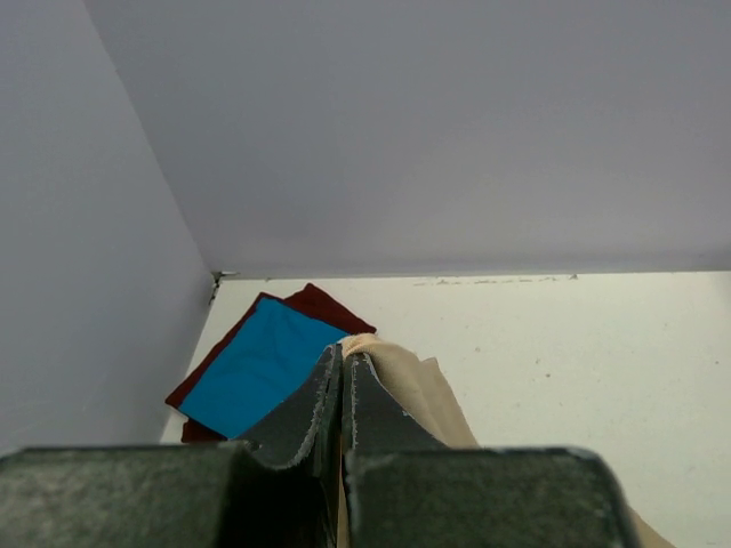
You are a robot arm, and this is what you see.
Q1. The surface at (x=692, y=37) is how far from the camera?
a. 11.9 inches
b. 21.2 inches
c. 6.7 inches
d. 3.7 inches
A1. b

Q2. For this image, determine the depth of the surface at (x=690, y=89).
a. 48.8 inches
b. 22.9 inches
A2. b

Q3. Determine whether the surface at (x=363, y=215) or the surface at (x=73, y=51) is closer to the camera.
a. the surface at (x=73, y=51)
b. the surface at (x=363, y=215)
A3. a

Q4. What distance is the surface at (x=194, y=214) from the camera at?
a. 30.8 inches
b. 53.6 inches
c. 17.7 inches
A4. a

